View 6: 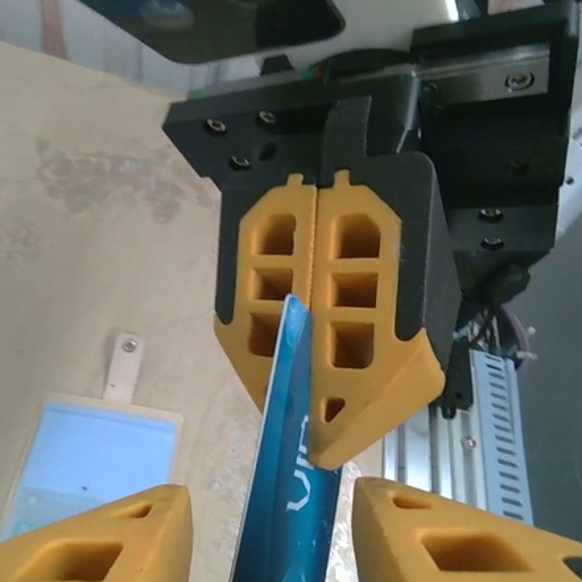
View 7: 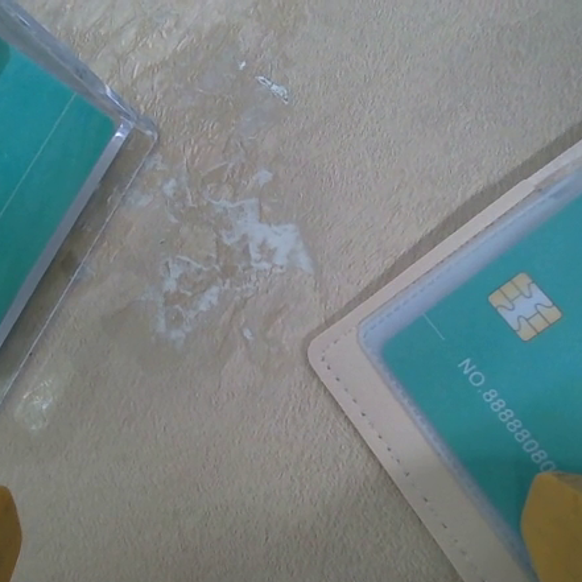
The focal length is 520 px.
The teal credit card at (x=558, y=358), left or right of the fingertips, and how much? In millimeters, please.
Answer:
right by 56
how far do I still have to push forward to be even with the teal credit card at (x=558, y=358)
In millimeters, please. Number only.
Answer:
15
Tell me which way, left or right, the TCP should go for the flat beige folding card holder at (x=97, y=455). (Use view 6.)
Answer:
left
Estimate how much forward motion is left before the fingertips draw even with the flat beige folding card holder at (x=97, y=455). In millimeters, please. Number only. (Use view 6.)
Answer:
211
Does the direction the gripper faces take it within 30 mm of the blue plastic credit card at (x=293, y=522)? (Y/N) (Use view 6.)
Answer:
Y
